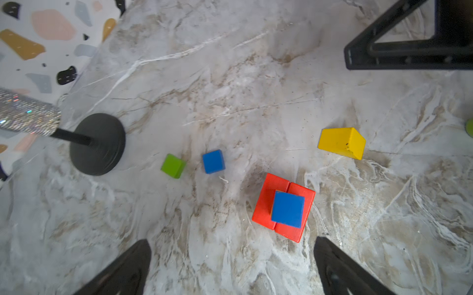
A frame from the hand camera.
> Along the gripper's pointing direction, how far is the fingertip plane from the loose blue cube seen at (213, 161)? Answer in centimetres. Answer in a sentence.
The forward offset of the loose blue cube seen at (213, 161) from the gripper's fingertips along the gripper's axis is 16.7 cm.
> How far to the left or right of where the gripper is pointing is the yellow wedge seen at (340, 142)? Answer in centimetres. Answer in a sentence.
In the left-right direction, the yellow wedge seen at (340, 142) is displaced from the claw by 14.5 cm right.
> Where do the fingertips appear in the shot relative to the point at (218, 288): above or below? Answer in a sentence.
The fingertips appear above the point at (218, 288) in the shot.
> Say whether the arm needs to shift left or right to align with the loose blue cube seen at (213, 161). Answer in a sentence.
Horizontally, the loose blue cube seen at (213, 161) is offset from the gripper to the left.
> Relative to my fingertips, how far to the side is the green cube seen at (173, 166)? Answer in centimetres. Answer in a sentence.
With respect to the gripper tips, the lateral displacement of the green cube seen at (173, 166) is 9.6 cm left.
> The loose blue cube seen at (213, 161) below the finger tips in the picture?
No.
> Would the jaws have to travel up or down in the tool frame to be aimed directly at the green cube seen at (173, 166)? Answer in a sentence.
To aim directly at the green cube seen at (173, 166), the end effector must shift, in its own frame, down.
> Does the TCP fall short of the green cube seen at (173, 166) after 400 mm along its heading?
No
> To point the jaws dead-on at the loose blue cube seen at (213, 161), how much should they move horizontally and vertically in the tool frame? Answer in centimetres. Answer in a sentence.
Aligning the claw with the loose blue cube seen at (213, 161) in the end effector's frame takes 2.8 cm left and 3.8 cm down.
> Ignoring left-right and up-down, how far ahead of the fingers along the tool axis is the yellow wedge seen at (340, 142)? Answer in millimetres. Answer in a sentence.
In the gripper's forward direction, the gap from the tips to the yellow wedge seen at (340, 142) measures 142 mm.
